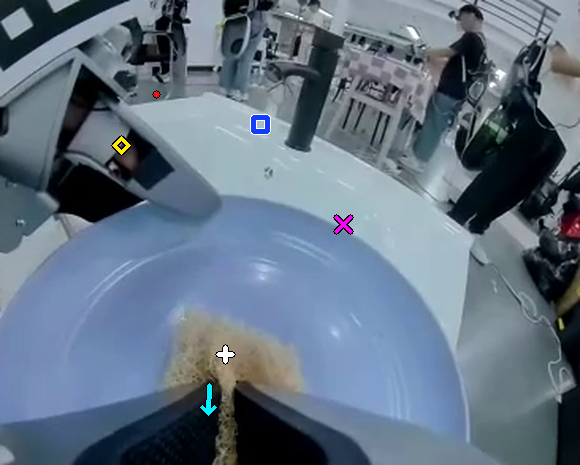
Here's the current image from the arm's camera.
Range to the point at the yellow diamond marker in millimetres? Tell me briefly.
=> I'd say 92 mm.
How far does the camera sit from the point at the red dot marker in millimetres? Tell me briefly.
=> It's 2234 mm away.
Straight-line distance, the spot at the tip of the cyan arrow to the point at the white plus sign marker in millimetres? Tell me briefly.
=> 31 mm
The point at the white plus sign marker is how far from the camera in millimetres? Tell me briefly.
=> 103 mm, roughly.
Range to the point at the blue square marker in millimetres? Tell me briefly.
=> 437 mm or so.
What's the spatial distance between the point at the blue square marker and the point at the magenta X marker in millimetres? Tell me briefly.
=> Straight line: 268 mm.
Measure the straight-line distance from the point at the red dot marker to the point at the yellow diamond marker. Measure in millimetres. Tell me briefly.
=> About 2939 mm.
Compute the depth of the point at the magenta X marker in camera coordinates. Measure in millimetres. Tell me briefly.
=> It's roughly 285 mm from the lens.
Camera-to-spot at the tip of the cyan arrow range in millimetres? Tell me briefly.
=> Roughly 76 mm.
